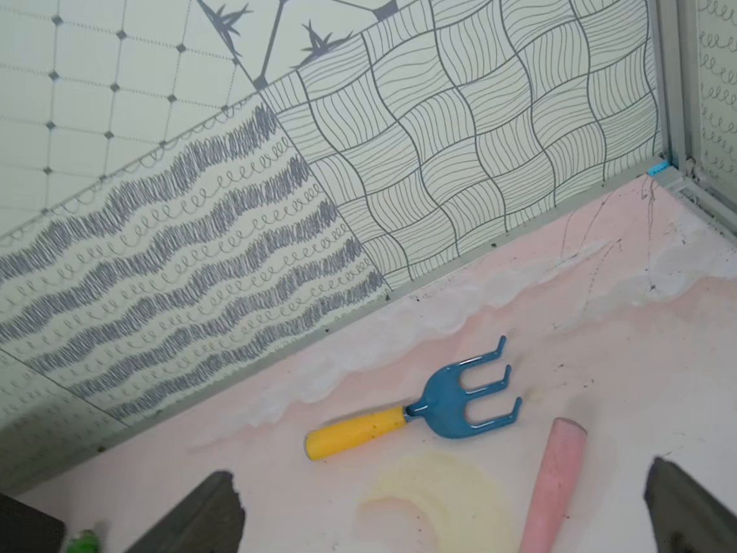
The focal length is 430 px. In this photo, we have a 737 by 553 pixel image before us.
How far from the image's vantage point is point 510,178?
0.489 metres

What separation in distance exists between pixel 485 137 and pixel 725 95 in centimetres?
24.7

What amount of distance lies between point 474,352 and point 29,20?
0.458 metres

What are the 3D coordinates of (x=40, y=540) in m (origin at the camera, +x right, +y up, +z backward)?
(-0.337, -0.257, -0.540)

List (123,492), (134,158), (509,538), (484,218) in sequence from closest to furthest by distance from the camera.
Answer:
(509,538) < (134,158) < (484,218) < (123,492)

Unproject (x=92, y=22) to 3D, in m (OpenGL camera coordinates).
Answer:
(-0.221, 0.195, -0.382)

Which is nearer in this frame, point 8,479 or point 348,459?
point 348,459

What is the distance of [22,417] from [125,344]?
0.179m

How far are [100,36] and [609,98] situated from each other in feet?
1.616

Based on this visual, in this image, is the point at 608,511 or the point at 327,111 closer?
the point at 608,511

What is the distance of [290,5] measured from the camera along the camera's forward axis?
0.378 meters

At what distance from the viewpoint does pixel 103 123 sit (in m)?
0.430

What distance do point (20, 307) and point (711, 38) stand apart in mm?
771

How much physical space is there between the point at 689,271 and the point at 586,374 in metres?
0.134

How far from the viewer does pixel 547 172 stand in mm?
489

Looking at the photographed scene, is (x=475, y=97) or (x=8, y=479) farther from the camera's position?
(x=8, y=479)

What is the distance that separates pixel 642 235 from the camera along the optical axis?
0.405m

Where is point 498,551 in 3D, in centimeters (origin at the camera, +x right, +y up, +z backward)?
(9.5, -18.2, -31.0)

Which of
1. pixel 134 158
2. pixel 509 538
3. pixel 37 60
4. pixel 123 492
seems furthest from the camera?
pixel 123 492

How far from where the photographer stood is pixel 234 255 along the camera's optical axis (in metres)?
0.523

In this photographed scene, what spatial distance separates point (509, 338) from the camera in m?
0.415

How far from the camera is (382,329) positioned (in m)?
0.516

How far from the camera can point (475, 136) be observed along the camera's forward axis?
0.456 m
